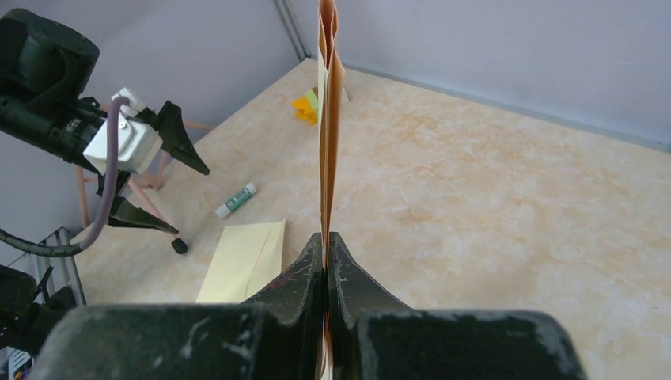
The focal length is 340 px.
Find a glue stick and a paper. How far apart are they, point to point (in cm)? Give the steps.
Glue stick: at (245, 193), depth: about 61.0 cm
Paper: at (245, 265), depth: about 52.2 cm
Difference in the image plane: about 11.2 cm
Depth difference = 61.0 - 52.2 = 8.8 cm
Straight-line distance = sqrt(difference in the image plane^2 + depth difference^2) = sqrt(11.2^2 + 8.8^2) = 14.2 cm
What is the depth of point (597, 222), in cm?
39.5
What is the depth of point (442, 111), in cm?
60.7
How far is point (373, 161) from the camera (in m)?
0.580
